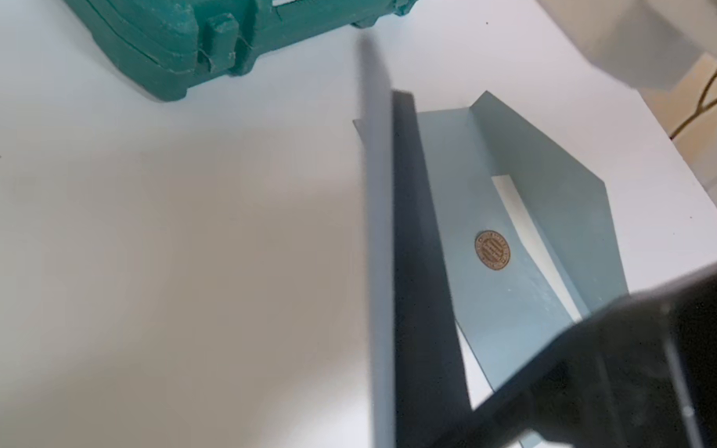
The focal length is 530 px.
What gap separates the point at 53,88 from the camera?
10.73 inches

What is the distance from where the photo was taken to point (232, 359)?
0.770 feet

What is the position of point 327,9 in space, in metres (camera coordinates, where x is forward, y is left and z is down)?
(0.344, 0.017, -0.117)

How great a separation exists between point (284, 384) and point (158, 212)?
9.7 centimetres

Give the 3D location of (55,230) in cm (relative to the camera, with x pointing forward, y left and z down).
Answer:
(23.5, 12.9, 0.5)

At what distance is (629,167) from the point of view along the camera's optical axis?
0.482 meters

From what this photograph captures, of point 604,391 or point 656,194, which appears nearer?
point 604,391

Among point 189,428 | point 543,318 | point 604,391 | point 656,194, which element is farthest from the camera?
point 656,194

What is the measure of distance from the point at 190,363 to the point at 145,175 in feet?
0.303

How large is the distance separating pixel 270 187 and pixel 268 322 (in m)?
0.076

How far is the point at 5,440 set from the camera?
0.186 metres

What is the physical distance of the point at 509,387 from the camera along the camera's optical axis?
109mm

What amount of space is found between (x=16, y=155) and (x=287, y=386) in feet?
0.497

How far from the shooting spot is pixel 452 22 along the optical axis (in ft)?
1.529

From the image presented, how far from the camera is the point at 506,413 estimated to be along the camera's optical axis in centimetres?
10.8

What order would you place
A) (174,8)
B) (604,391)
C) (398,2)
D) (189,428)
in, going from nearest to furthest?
(604,391) → (189,428) → (174,8) → (398,2)

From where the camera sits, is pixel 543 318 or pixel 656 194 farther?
pixel 656 194

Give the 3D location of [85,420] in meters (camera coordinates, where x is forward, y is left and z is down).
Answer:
(0.199, 0.105, 0.072)

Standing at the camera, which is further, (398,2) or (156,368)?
(398,2)

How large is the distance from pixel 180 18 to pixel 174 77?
0.095 feet

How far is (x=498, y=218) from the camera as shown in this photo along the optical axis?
361 mm

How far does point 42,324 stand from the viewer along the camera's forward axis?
0.696ft

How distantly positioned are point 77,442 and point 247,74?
0.213 m
